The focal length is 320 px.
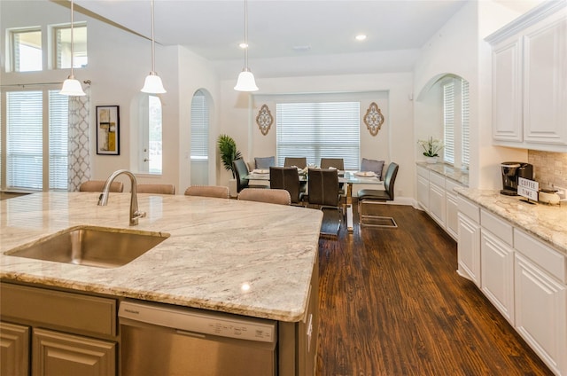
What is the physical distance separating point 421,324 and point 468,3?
3612mm

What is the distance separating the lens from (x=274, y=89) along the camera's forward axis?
294 inches

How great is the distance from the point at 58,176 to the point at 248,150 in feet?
13.1

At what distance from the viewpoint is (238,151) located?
764 cm

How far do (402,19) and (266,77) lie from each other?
3.56m

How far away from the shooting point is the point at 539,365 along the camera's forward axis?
2.01 meters

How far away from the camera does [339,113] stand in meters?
7.62

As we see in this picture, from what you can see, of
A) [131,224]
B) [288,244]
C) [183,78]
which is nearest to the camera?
[288,244]

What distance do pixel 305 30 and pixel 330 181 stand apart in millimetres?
2347

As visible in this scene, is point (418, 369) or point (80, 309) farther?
point (418, 369)

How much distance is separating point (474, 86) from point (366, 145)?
13.3 feet

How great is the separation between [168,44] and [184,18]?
4.47ft

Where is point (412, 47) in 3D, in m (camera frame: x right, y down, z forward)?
(2.33, -2.54, 5.84)

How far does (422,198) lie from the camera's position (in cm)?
620

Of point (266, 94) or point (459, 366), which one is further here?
point (266, 94)

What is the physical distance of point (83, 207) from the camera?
2410 millimetres

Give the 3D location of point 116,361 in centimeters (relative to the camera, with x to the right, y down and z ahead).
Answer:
(-61, 63, 117)

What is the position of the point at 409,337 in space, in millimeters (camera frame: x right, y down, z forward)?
(914, 1080, 2336)

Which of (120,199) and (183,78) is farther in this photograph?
(183,78)

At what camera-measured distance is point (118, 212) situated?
225 centimetres

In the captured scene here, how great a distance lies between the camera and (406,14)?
14.1 feet

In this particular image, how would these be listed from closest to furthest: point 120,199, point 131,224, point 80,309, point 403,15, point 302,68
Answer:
1. point 80,309
2. point 131,224
3. point 120,199
4. point 403,15
5. point 302,68

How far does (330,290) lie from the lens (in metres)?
3.10
